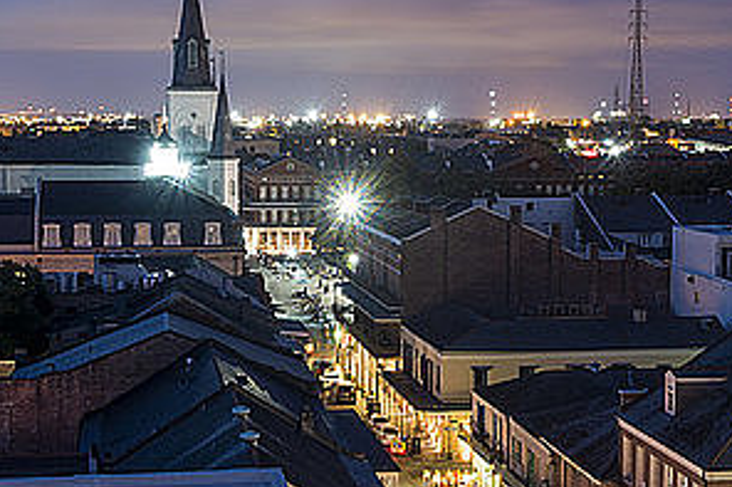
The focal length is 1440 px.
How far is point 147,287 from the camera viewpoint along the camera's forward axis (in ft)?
222

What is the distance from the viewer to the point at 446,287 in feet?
248

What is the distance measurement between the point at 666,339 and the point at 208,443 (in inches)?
1314

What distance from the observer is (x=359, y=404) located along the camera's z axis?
7478 cm

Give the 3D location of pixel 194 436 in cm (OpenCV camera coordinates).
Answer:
(-415, 467, 3484)

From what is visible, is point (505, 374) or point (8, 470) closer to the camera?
point (8, 470)

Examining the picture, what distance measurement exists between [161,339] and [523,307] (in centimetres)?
3383

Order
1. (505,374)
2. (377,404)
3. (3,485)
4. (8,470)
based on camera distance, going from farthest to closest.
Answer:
(377,404) → (505,374) → (8,470) → (3,485)

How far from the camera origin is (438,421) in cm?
6155

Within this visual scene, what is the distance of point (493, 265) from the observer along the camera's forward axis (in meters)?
75.8

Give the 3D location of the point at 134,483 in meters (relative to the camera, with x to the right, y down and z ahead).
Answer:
(-4.06, 4.22, 25.31)

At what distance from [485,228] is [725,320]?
14683 mm

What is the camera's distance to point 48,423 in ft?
143

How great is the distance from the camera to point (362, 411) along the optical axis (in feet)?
237

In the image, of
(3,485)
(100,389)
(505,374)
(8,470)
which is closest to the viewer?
(3,485)

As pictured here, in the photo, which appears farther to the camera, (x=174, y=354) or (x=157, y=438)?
(x=174, y=354)

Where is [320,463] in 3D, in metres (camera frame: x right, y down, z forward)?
(-1.13, 5.44, 35.40)

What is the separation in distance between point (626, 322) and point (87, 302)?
2512cm

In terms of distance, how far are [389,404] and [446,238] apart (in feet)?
34.6

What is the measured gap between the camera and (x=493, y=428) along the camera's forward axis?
54713 millimetres

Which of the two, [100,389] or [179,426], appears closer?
[179,426]

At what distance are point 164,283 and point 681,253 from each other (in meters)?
27.0

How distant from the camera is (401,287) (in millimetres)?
75262
